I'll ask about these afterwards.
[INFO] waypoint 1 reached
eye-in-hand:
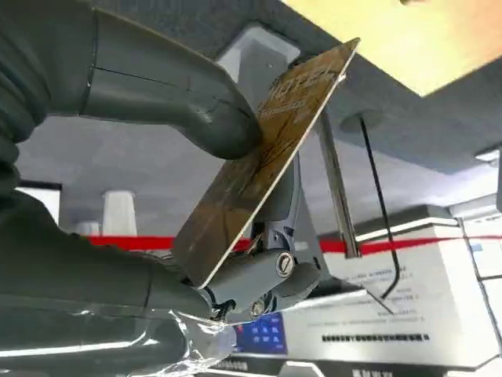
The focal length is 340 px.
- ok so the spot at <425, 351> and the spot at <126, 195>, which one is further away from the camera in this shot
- The spot at <425, 351>
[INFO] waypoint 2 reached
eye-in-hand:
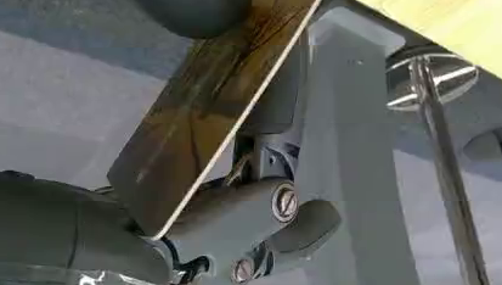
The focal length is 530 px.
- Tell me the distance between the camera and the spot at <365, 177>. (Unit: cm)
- 122 centimeters
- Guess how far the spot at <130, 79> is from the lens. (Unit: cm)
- 162 centimeters
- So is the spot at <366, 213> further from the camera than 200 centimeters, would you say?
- No
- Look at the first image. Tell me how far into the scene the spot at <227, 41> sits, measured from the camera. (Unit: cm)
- 138 centimeters
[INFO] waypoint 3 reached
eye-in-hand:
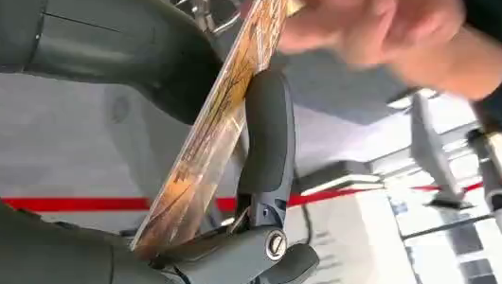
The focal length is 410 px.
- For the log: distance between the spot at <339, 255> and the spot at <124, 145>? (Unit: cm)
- 397 centimeters
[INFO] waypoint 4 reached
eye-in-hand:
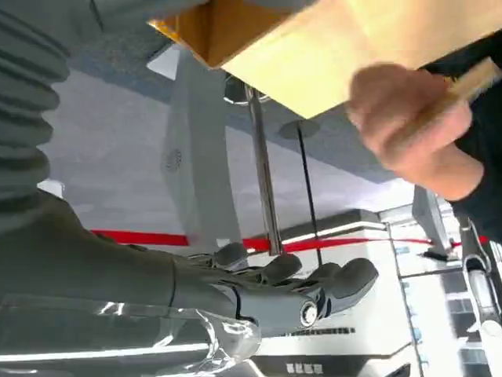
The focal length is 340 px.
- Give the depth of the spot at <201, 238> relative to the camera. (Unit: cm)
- 117 centimeters
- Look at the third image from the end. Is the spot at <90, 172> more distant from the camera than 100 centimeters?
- Yes
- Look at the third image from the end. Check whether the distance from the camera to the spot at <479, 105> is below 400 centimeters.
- Yes
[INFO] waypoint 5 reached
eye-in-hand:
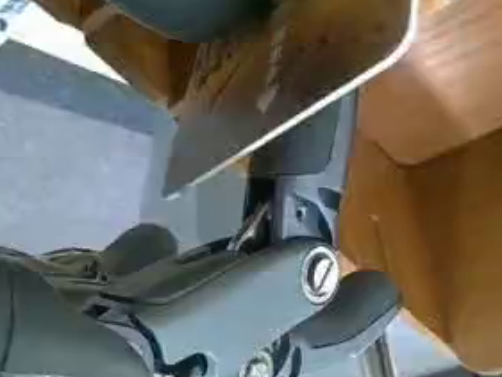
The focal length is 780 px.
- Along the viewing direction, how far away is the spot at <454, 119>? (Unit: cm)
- 23 centimeters
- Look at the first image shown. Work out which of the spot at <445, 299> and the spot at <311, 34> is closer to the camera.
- The spot at <311, 34>
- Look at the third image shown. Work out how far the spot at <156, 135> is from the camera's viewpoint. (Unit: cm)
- 121 centimeters
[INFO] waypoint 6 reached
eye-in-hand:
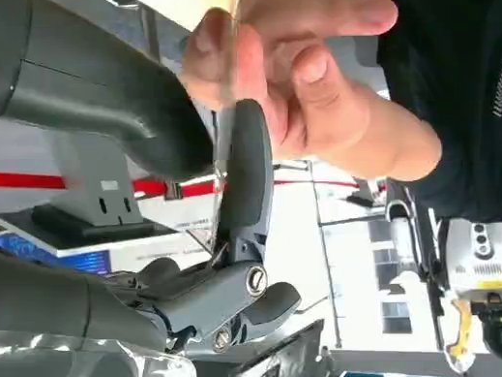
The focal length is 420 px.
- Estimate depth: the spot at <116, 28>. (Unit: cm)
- 201 centimeters
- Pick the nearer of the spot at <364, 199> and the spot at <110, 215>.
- The spot at <110, 215>
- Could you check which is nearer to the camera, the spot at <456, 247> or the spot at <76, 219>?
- The spot at <76, 219>
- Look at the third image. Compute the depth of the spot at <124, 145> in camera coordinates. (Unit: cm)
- 125 centimeters
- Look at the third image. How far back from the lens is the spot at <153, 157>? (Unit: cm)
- 116 centimeters
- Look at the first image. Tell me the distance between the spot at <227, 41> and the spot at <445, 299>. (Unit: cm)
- 417 centimeters
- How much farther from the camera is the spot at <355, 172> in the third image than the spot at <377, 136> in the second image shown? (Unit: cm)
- 383 centimeters
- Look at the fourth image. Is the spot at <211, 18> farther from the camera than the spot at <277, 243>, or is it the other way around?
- The spot at <277, 243>
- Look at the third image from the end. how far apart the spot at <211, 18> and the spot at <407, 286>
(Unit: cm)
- 535 centimeters
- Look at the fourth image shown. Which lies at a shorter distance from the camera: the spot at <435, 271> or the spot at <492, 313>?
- The spot at <492, 313>
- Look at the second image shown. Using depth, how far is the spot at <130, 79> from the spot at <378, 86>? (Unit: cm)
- 75 centimeters
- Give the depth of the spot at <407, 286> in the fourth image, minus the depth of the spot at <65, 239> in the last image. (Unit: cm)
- 377 centimeters
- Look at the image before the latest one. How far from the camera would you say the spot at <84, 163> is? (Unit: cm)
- 205 centimeters
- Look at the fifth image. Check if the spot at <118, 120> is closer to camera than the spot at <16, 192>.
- Yes
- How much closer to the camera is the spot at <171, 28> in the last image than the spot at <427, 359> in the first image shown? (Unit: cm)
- 204 centimeters
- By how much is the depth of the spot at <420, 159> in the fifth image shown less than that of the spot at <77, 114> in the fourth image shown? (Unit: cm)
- 166 centimeters
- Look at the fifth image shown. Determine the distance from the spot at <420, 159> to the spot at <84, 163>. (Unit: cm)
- 187 centimeters
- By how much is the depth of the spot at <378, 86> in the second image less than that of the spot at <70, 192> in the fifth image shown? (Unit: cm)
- 81 centimeters
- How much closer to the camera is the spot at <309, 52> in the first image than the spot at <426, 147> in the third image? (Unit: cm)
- 176 centimeters
